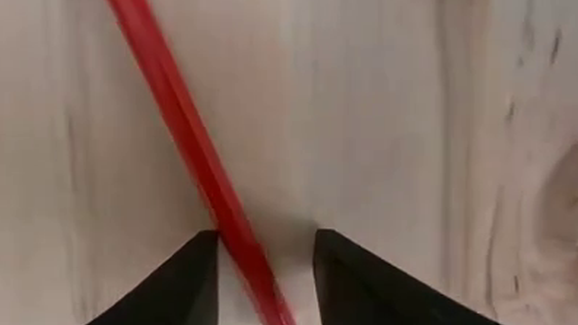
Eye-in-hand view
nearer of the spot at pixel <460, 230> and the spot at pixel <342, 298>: the spot at pixel <342, 298>
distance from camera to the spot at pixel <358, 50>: 107 millimetres
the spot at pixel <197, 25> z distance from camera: 104 millimetres
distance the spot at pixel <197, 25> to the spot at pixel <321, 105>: 33 millimetres
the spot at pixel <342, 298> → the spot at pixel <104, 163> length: 62 millimetres
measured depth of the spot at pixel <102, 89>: 105 millimetres
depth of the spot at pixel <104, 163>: 108 millimetres
